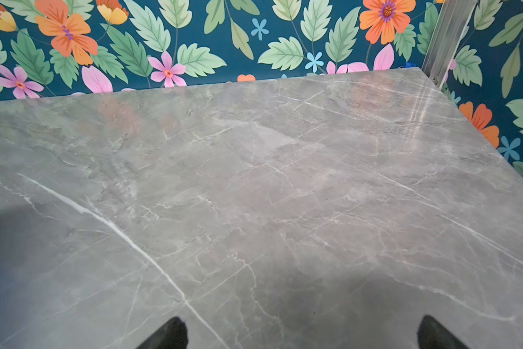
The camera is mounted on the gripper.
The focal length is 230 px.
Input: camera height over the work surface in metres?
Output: 0.176 m
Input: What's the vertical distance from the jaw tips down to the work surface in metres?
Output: 0.072 m
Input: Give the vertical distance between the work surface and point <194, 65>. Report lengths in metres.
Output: 0.024 m
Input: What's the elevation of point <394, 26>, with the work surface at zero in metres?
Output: 0.059 m
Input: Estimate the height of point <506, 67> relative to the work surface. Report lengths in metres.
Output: 0.043 m
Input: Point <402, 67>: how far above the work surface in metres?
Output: 0.000 m
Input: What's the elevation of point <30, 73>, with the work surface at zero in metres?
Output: 0.028 m
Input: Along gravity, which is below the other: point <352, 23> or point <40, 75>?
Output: point <40, 75>
